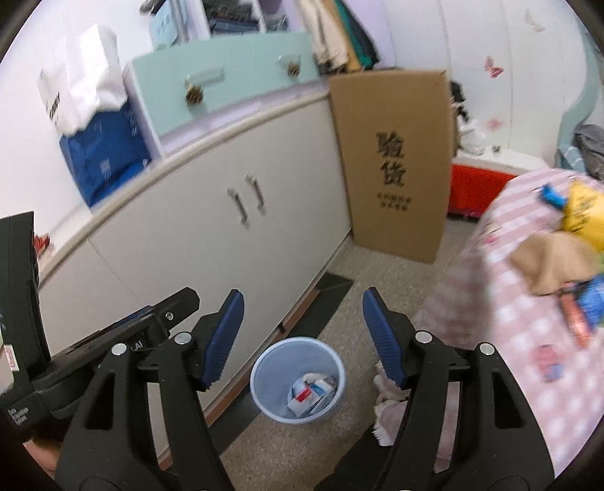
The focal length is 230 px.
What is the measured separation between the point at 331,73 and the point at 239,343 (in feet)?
3.86

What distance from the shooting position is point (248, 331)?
71.9 centimetres

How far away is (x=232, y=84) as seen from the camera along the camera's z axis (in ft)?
1.86

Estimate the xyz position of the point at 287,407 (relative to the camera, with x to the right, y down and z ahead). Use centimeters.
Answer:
(-5.4, 56.9, 60.1)

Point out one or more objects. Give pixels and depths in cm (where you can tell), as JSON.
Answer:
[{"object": "blue trash bin", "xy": [298, 378], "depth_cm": 68.6}, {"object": "checked bedspread", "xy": [525, 340]}]

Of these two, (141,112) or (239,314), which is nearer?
(239,314)

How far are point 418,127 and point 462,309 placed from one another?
2.270 feet

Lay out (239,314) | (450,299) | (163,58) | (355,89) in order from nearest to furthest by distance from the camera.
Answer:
(239,314), (450,299), (163,58), (355,89)

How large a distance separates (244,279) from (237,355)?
0.943 ft

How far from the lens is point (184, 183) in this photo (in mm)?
454

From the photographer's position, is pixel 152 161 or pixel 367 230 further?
pixel 367 230

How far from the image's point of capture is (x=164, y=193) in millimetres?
420

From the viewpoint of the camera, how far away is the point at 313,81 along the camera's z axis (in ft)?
2.73

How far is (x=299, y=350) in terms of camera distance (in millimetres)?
615

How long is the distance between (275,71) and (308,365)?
39.19 inches

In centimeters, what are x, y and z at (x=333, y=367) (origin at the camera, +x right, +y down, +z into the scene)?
(8.4, 38.5, 58.5)

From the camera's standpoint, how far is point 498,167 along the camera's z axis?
82.6 centimetres

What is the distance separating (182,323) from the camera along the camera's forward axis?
0.50 m
